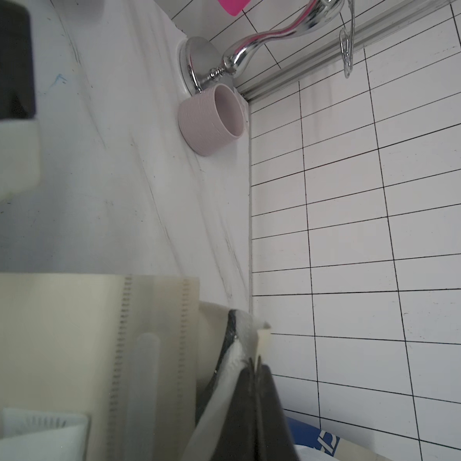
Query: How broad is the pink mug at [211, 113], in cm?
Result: Somewhere near 12 cm.
